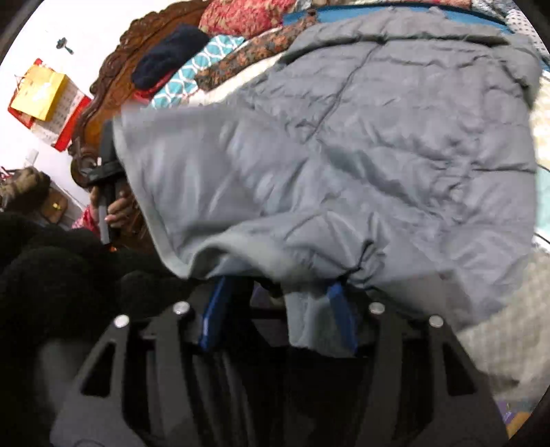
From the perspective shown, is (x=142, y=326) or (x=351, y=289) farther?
(x=351, y=289)

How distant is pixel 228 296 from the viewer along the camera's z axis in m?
0.094

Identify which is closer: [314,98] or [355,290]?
[355,290]

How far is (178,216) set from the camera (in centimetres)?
11.7

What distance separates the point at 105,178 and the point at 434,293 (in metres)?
0.390

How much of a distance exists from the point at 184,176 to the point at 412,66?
32.0 centimetres

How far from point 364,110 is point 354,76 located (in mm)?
91

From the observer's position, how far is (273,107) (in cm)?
30.9

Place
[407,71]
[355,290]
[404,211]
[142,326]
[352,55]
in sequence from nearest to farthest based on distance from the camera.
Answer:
[142,326] → [355,290] → [404,211] → [407,71] → [352,55]

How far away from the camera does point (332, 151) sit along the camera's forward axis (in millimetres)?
206

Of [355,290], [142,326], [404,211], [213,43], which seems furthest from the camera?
[213,43]

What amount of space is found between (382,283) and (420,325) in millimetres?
34

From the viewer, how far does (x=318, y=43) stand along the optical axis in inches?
12.35

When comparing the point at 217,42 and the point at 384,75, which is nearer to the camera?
the point at 384,75

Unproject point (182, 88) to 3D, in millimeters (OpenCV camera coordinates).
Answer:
(-448, -618, 781)

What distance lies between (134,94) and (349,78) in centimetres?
125.7

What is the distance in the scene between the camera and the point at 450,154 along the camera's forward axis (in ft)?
0.437

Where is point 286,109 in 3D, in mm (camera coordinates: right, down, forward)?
(12, -167, 287)

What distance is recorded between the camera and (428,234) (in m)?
0.127

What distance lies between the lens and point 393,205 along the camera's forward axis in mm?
153

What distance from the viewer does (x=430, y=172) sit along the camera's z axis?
0.460 feet

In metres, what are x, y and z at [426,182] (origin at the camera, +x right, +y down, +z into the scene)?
(0.122, -0.032, 0.142)

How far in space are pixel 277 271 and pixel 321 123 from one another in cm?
21.0
